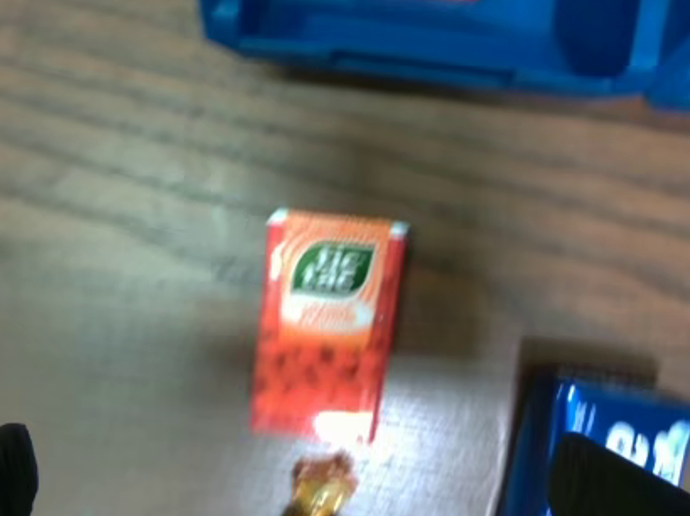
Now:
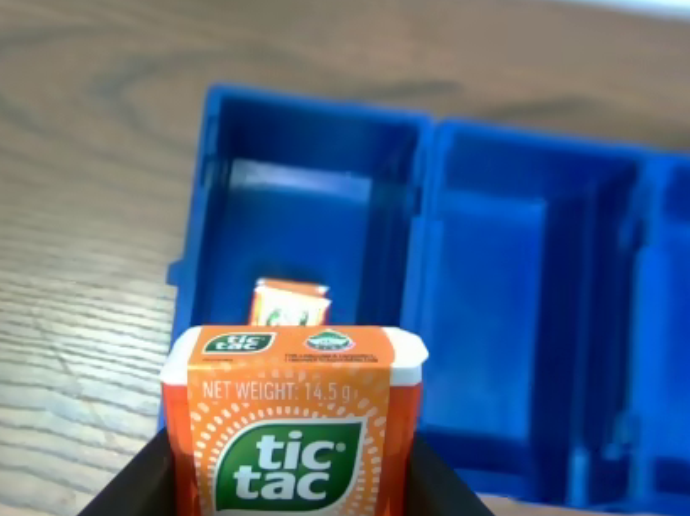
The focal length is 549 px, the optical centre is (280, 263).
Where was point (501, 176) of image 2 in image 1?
out of view
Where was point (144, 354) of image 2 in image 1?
out of view
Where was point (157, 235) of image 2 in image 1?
out of view
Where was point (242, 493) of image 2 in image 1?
moved
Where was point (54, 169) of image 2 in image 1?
out of view
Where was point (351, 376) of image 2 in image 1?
moved
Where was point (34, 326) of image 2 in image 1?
out of view
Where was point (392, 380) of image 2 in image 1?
moved
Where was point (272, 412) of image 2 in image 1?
moved
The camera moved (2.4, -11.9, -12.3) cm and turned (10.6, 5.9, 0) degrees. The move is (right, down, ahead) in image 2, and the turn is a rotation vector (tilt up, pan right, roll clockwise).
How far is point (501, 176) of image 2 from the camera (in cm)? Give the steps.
Same point in image 1: out of view, so can't triangulate
Estimated depth ≈ 27.8 cm
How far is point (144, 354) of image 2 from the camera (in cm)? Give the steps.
Same point in image 1: out of view, so can't triangulate
Estimated depth ≈ 29.5 cm
